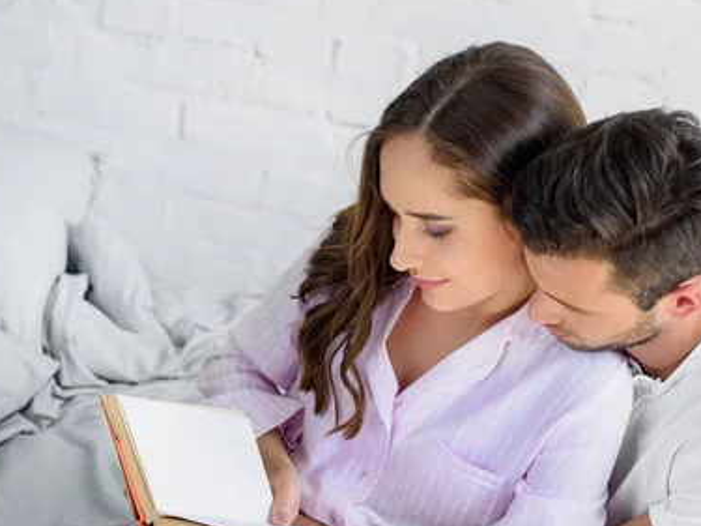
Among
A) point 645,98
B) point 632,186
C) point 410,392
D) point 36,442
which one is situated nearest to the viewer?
point 632,186

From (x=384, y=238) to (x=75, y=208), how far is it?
1.00 m

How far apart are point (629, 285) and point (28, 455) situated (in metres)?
0.92

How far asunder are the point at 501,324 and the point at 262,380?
35 centimetres

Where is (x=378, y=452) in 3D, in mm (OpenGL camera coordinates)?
(31, -211, -1544)

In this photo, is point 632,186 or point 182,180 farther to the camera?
point 182,180

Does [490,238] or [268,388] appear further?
[268,388]

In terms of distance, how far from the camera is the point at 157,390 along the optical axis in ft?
7.02

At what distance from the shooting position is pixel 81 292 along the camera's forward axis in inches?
90.4

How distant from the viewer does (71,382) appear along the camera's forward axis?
2.11 m

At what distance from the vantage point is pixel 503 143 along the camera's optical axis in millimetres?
1382

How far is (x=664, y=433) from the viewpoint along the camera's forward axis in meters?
1.44

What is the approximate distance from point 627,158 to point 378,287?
14.8 inches

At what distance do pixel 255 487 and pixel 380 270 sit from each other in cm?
29

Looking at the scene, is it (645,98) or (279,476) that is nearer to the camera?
(279,476)

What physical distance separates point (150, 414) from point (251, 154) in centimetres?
116

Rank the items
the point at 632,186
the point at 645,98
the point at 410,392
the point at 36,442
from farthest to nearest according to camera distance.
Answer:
the point at 645,98 → the point at 36,442 → the point at 410,392 → the point at 632,186

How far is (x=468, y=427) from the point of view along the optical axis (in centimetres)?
150

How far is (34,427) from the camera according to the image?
198 cm

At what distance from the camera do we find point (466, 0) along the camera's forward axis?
241 centimetres

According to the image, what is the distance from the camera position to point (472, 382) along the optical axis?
150cm

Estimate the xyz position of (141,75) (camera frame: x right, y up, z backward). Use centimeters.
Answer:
(-38, 34, -253)

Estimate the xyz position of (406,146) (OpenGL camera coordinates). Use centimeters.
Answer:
(6, 12, -141)
